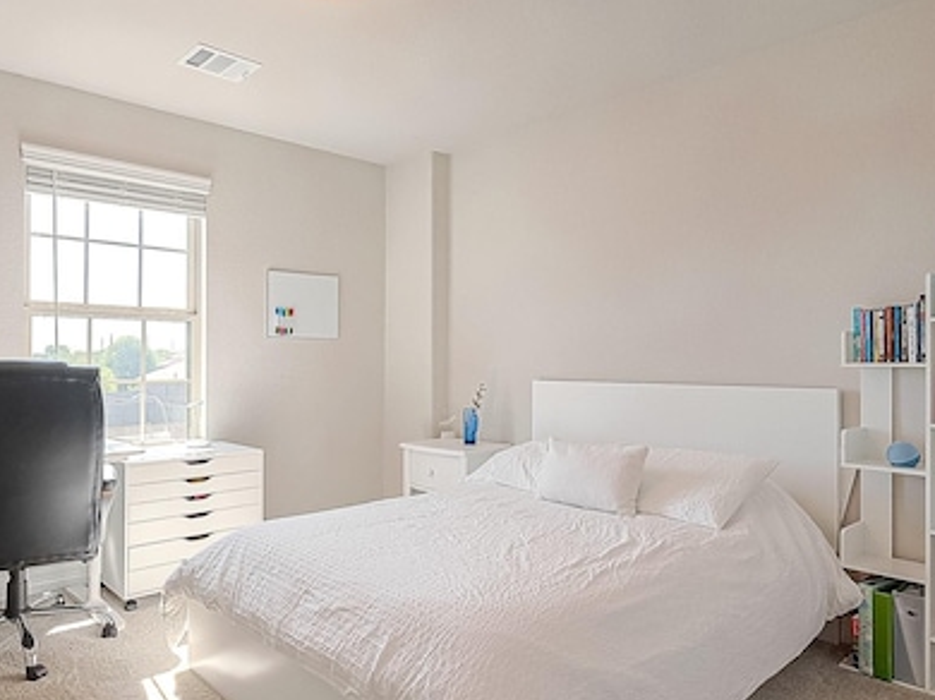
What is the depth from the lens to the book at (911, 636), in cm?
252.9
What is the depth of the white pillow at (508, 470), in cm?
339.6
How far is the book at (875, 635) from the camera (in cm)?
260.2
